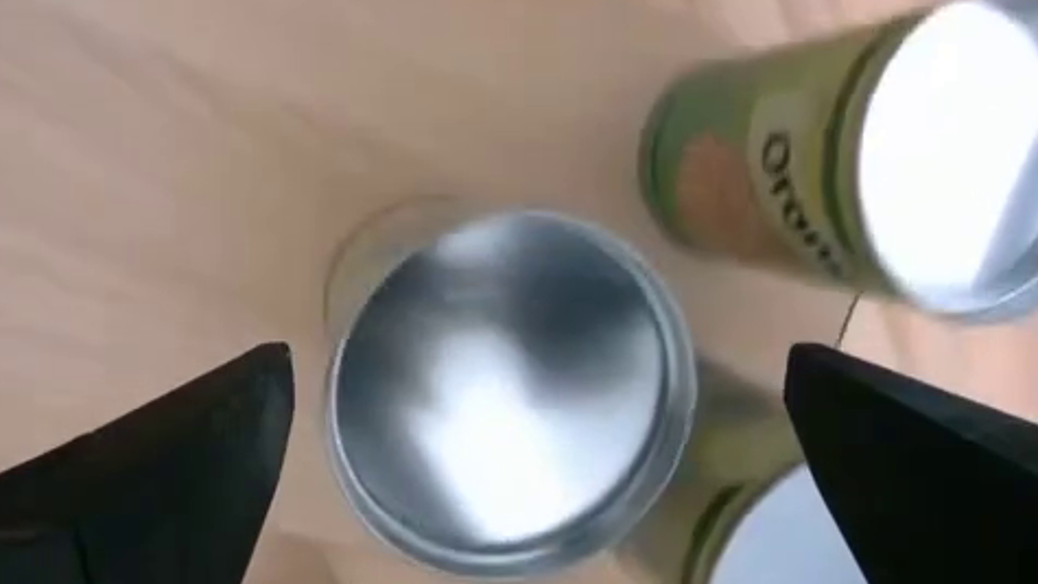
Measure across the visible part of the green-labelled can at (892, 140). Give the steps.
Real size ≈ 6.3 cm
Edges: (863, 27), (938, 314)
Apparent size = √((938 − 863)² + (314 − 27)²) = 297 px
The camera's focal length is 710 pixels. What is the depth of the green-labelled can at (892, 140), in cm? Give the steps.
Depth = focal length × real size / apparent size = 710 × 6.3 / 297 = 15.1 cm
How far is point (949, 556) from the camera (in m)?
0.075
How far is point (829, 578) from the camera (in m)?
0.143
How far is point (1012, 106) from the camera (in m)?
0.145
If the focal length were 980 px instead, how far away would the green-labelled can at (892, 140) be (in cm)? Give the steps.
Depth = focal length × real size / apparent size = 980 × 6.3 / 297 = 20.8 cm
